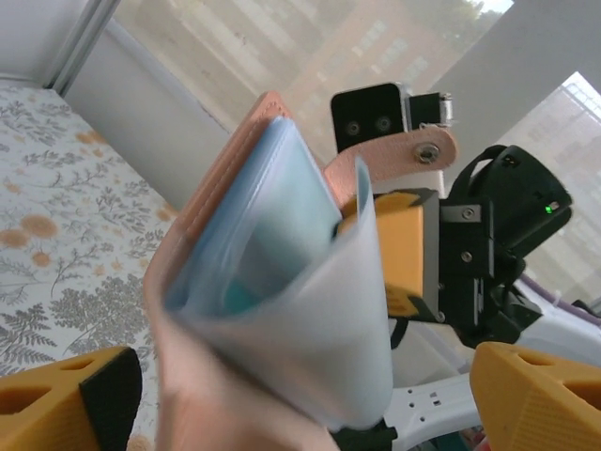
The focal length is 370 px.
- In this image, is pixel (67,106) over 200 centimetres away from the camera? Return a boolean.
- false
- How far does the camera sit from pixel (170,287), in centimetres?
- The camera is 8.0 centimetres from pixel (170,287).
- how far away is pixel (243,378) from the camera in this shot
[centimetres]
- It's 8.6 centimetres away.
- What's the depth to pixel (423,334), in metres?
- Pixel (423,334) sits about 0.766 metres away.
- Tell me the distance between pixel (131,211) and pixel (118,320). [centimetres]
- Approximately 22.4 centimetres.
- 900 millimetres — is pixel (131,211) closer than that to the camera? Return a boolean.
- true
